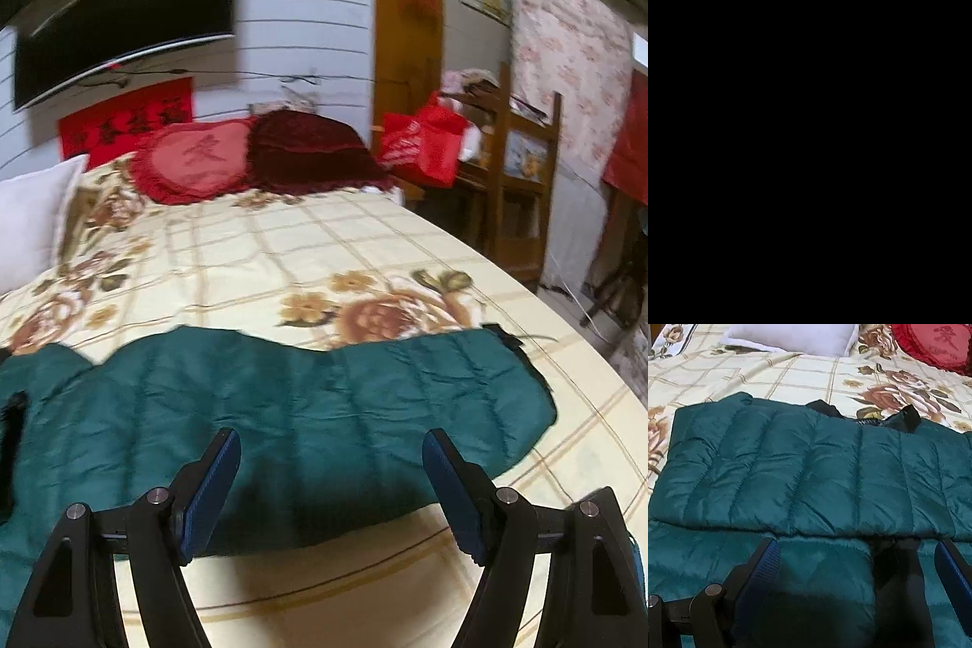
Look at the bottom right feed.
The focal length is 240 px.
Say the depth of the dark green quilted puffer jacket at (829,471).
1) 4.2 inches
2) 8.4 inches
2) 8.4 inches

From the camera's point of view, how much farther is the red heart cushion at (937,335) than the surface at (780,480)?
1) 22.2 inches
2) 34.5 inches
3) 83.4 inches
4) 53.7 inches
1) 22.2 inches

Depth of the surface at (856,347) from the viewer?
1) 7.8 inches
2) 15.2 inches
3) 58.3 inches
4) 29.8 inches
4) 29.8 inches

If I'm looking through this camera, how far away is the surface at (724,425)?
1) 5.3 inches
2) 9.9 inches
2) 9.9 inches

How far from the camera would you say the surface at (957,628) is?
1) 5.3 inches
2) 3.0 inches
1) 5.3 inches

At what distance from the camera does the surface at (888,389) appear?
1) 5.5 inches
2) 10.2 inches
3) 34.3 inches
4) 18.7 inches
4) 18.7 inches

